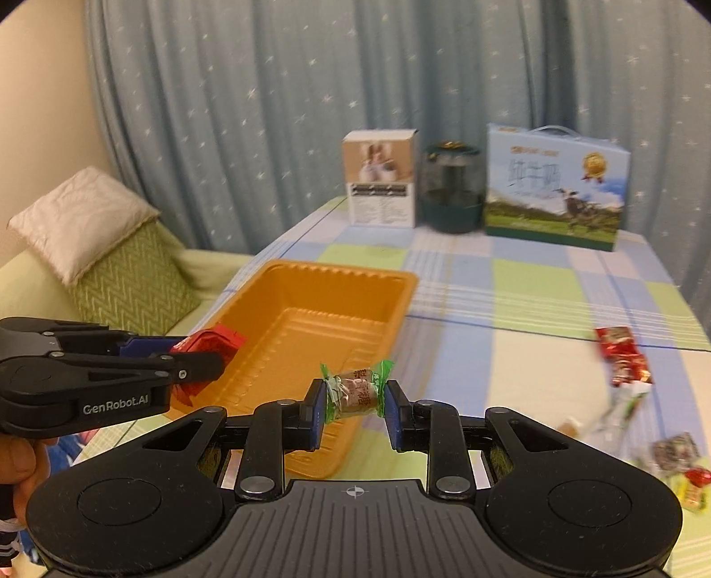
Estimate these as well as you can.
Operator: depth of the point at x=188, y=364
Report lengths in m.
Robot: around 0.171 metres
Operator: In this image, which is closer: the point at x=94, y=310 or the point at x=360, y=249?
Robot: the point at x=360, y=249
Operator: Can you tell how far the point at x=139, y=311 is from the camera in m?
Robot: around 0.917 metres
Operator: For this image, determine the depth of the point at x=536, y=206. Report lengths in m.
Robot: around 0.535 metres
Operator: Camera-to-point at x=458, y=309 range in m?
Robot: around 0.434 metres
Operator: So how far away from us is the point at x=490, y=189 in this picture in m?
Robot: around 0.552 metres
